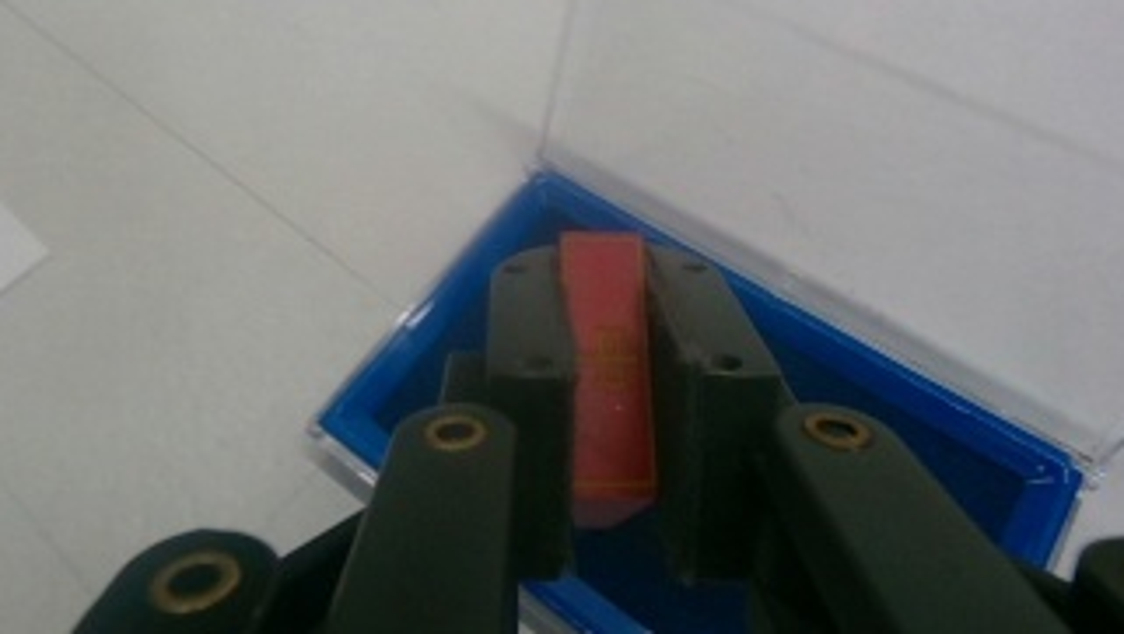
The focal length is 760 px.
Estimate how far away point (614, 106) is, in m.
0.223
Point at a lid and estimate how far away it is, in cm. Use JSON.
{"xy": [933, 106], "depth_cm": 21.5}
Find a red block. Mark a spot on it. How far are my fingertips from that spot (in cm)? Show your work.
Where the fingertips would meet: at (591, 313), depth ≈ 11.2 cm
Red block: at (600, 257), depth ≈ 10.6 cm
Forward = object depth − fingertip depth = 10.6 − 11.2 = -0.6 cm
Right of the fingertips ≈ 0.1 cm
Down from the fingertips ≈ -0.8 cm
Total distance = √(forward² + right² + down²) = √((-0.6)² + 0.1² + (-0.8)²) = 1.0 cm
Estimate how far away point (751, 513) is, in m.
0.077
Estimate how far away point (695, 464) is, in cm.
7.6
